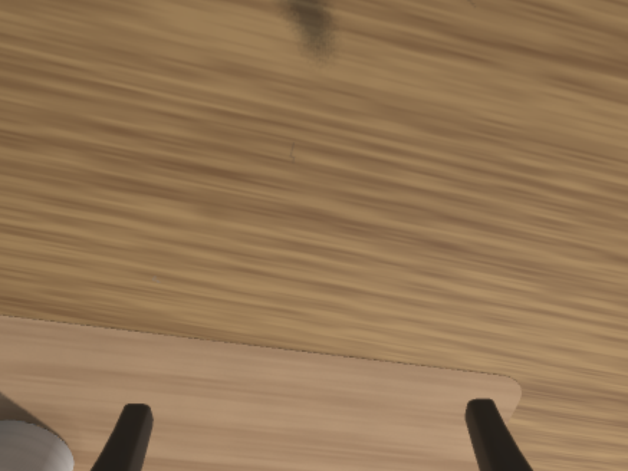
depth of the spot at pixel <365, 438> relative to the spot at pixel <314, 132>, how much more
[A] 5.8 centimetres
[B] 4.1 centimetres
A
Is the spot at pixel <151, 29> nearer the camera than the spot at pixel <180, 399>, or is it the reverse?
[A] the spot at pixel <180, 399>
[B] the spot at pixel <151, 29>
B
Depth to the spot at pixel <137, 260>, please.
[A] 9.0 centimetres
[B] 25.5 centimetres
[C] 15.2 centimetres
C
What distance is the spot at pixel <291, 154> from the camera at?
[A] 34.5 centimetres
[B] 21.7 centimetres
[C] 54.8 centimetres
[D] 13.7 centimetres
D
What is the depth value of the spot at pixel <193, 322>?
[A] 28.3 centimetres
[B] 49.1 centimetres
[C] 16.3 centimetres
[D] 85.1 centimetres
C
